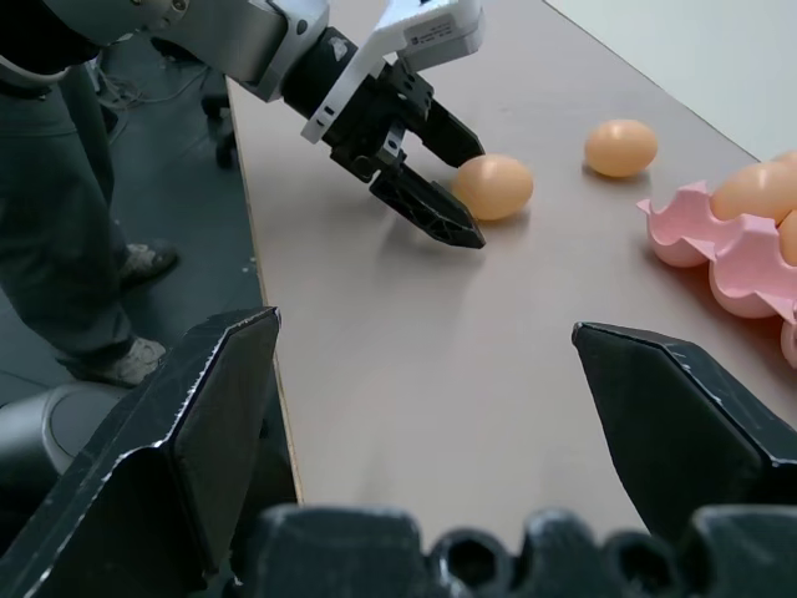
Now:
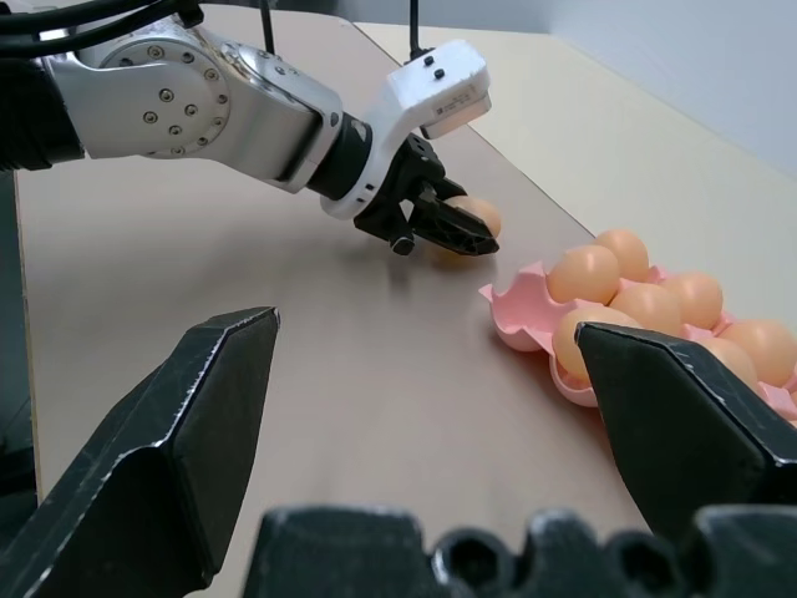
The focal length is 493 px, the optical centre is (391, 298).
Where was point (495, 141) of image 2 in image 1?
[656, 73]
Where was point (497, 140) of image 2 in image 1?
[659, 71]
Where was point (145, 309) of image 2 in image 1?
[330, 215]
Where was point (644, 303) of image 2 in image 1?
out of view
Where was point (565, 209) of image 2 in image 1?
[736, 138]
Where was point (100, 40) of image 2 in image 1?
out of view
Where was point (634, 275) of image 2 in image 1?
out of view
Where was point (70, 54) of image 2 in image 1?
out of view
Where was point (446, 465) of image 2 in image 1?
hidden
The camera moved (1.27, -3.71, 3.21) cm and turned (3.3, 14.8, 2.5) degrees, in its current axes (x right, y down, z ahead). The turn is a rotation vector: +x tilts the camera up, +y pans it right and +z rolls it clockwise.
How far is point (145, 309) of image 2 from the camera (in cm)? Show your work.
In image 1: (330, 215)
Lens distortion: small
Corrected for the turn = (330, 215) rotated by (-3.3, -14.8, -2.5) degrees = (191, 245)
Shift in y = 245 - 309 = -64 px
Pixels from centre = 245 - 298 = -53 px
Depth = (focal length * move down - pixels from centre * move ahead) / shift = (493 * (-3.71) - (-53) * 3.21) / (-64) = (-1829.03 - (-170.13)) / (-64) = -1658.9 / (-64) = 25.9 cm
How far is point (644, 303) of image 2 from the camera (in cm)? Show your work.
In image 1: out of view, so can't triangulate
Depth ≈ 26.2 cm
